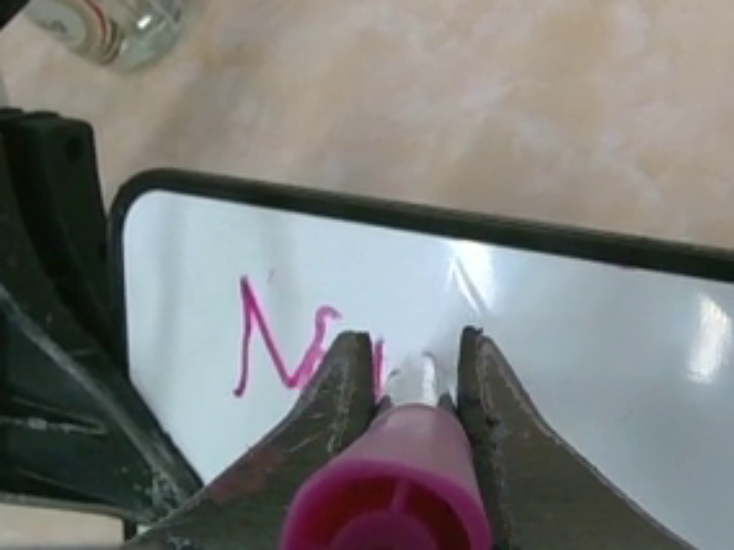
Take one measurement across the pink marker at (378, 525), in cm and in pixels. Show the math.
Actual size ≈ 1.4 cm
Endpoints: (285, 525), (487, 525)
Apparent size = 487 - 285 = 202 px
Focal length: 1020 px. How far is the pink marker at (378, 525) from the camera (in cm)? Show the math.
Depth = focal length × actual size / apparent size = 1020 × 1.4 / 202 = 7.1 cm
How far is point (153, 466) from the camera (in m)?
0.27
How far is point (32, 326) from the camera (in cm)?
26.5
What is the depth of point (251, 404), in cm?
25.3
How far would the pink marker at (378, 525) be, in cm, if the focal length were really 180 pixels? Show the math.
Depth = focal length × actual size / apparent size = 180 × 1.4 / 202 = 1.2 cm
